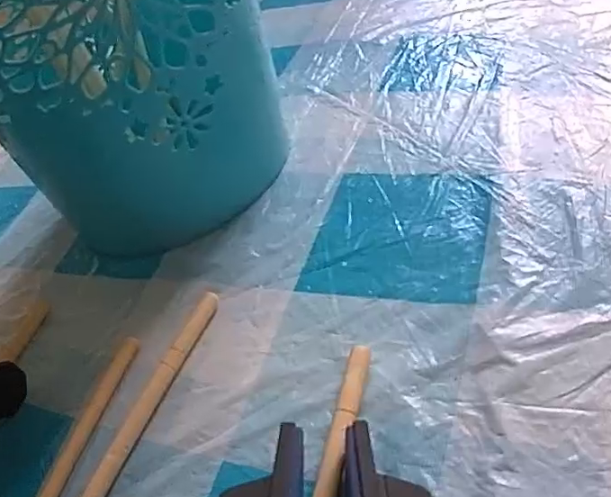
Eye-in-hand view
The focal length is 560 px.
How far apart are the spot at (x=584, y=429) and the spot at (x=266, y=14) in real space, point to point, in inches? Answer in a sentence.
A string stretched from the spot at (x=584, y=429) to the spot at (x=266, y=14) would measure 12.1 inches.
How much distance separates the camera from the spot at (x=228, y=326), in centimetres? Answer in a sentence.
The spot at (x=228, y=326) is at a depth of 16.5 centimetres.
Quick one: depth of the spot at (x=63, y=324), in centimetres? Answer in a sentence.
The depth of the spot at (x=63, y=324) is 18.8 centimetres.
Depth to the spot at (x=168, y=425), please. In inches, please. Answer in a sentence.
The camera is separated from the spot at (x=168, y=425) by 5.7 inches.
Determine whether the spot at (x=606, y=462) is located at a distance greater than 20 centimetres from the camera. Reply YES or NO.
NO
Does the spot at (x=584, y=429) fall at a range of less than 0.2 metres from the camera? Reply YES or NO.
YES
